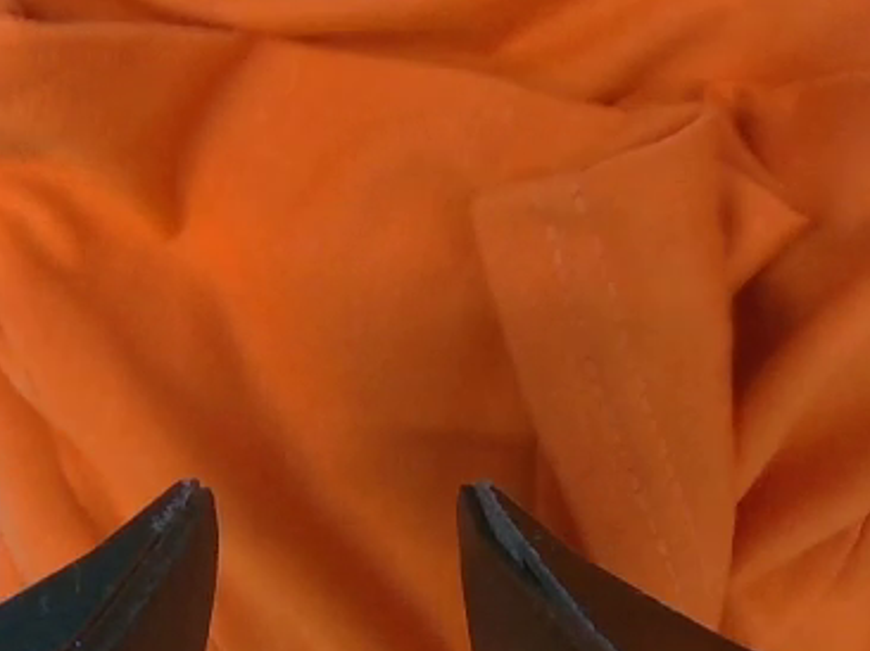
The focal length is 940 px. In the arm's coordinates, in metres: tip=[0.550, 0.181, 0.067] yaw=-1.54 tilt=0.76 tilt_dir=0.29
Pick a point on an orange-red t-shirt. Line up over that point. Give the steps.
Orange-red t-shirt: at (616, 165)
Where the gripper would land: (374, 457)
Error right in the image ≈ 0.043 m
Error up in the image ≈ 0.053 m
Image right, in the arm's axes = (cos(yaw), sin(yaw)) = (cos(-1.54), sin(-1.54)) = (0.031, -1.000)
Image up, in the arm's axes = (-sin(yaw), cos(yaw)) = (1.000, 0.031)
Move = error right * image right + error up * image up = 0.043 * (0.031, -1.000) + 0.053 * (1.000, 0.031) = (0.054, -0.041) m
Target = tip + move = (0.550, 0.181) + (0.054, -0.041) = (0.604, 0.140) m
Distance to move = sqrt(0.054^2 + (-0.041)^2) = 0.068 m
Lined up to begin with (within 0.02 m)? 0.068 >= 0.02, so no
